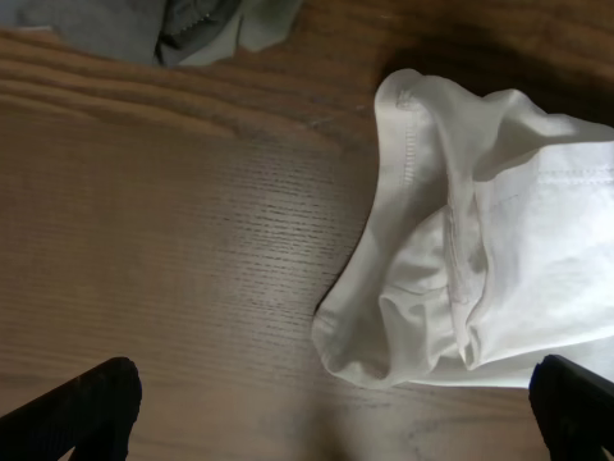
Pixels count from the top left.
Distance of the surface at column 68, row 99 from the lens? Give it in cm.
23

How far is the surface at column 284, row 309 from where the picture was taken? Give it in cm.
28

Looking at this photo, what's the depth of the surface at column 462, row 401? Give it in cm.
30

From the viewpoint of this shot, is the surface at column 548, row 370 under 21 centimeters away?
Yes.

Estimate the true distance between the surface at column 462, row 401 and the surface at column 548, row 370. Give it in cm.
24

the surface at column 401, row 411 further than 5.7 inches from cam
Yes.

